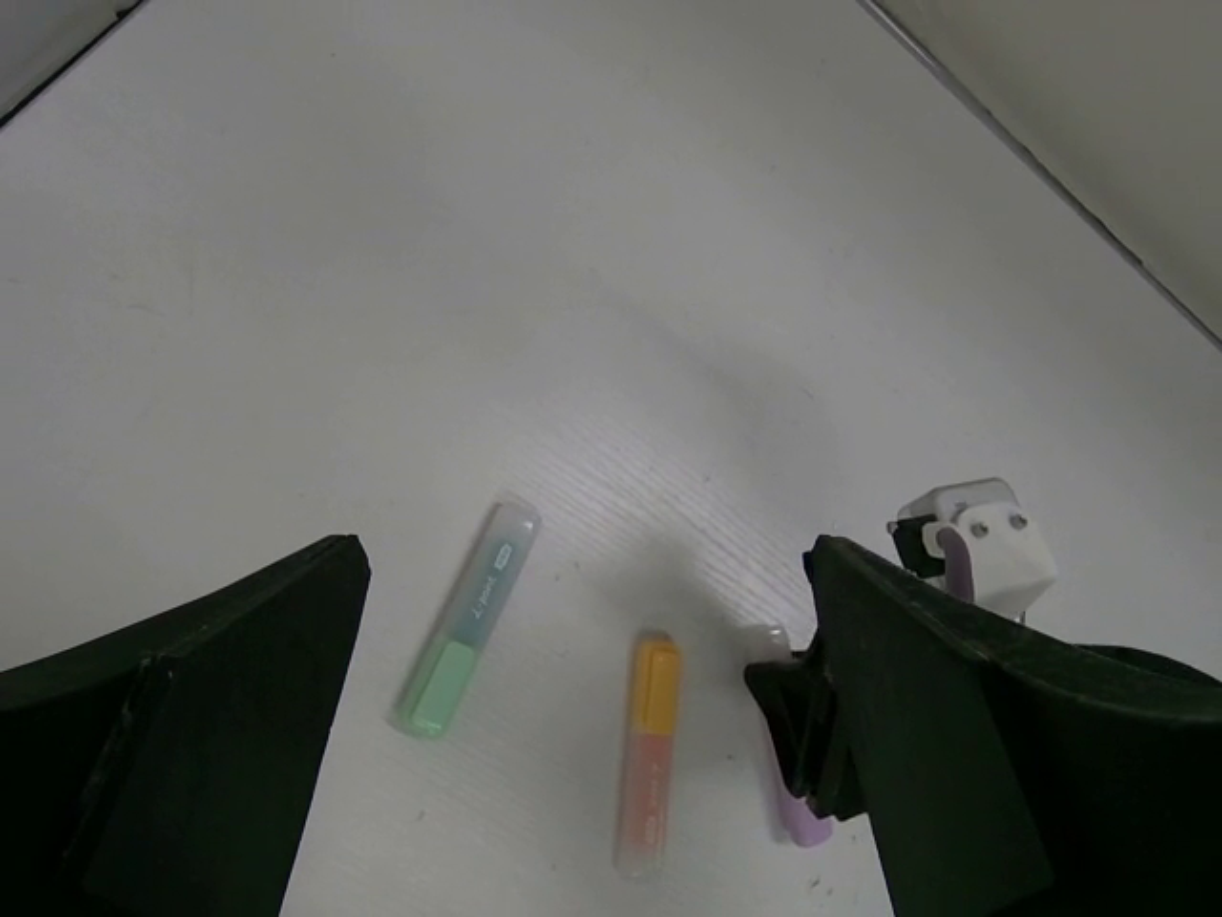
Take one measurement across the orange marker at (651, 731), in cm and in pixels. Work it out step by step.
Physical size ≈ 12.3 cm
Edges: (638, 878), (660, 633)
Size in pixels = √((660 - 638)² + (878 - 633)²) = 246 px
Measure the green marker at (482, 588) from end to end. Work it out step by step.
Physical size ≈ 11.8 cm
Edges: (413, 734), (522, 507)
Size in pixels = √((522 - 413)² + (734 - 507)²) = 252 px
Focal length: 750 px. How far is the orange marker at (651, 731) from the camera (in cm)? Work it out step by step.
Depth = focal length · physical size / size in pixels = 750 · 12.3 / 246 = 37.5 cm
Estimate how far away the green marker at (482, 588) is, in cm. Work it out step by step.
Depth = focal length · physical size / size in pixels = 750 · 11.8 / 252 = 35.1 cm
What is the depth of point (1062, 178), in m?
0.573
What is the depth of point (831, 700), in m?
0.311
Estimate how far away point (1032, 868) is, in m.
0.074
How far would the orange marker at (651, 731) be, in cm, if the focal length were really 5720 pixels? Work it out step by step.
Depth = focal length · physical size / size in pixels = 5720 · 12.3 / 246 = 286.0 cm
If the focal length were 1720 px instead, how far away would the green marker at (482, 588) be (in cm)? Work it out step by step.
Depth = focal length · physical size / size in pixels = 1720 · 11.8 / 252 = 80.5 cm
